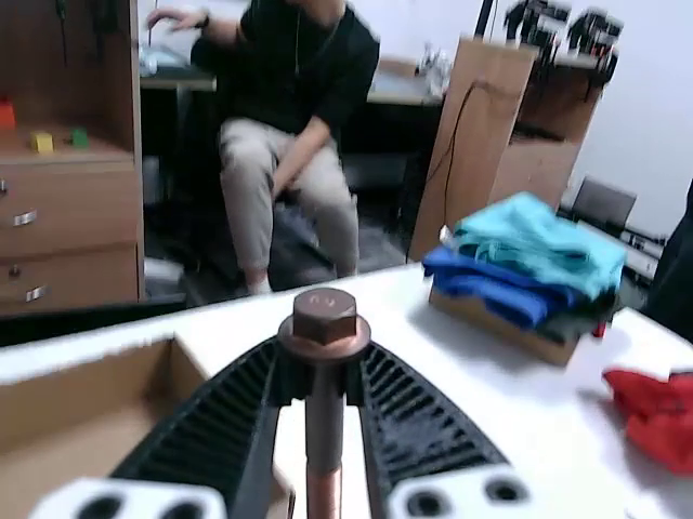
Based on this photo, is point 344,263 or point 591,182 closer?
point 344,263

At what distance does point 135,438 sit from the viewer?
1.020 ft

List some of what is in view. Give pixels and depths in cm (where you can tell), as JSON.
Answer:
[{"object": "copper bolt", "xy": [325, 318]}, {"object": "red cloth", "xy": [655, 416], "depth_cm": 36.6}]

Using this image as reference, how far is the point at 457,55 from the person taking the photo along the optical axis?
5.237 ft

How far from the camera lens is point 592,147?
2.363 meters

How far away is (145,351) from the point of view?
0.322 m

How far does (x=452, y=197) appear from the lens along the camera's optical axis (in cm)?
171.3

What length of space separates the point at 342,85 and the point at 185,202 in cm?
73.7

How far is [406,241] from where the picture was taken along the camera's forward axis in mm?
2077

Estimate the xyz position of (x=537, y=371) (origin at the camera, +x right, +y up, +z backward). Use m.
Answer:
(0.178, -0.106, -0.442)

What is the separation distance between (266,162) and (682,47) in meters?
1.898

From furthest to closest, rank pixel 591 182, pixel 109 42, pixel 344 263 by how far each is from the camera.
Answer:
pixel 591 182 > pixel 344 263 > pixel 109 42

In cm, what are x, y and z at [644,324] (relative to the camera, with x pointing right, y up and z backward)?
(33.9, -8.0, -54.7)

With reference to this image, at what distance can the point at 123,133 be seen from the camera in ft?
3.265

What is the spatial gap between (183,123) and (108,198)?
688mm

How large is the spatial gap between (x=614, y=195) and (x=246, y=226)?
1.829 meters

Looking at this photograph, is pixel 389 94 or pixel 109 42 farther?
pixel 389 94

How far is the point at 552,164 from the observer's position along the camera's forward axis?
1.837 metres
